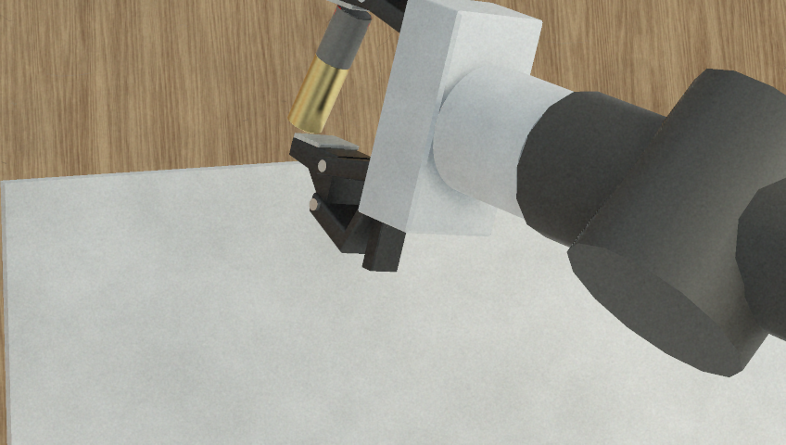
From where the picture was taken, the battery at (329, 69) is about 1.187 m away.
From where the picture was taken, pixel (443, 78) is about 1.120 m away.
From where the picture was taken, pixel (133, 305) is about 1.250 m away.
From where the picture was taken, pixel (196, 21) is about 2.178 m away.
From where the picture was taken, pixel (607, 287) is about 1.057 m away.
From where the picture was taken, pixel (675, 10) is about 2.176 m away.
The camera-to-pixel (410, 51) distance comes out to 1.132 m.
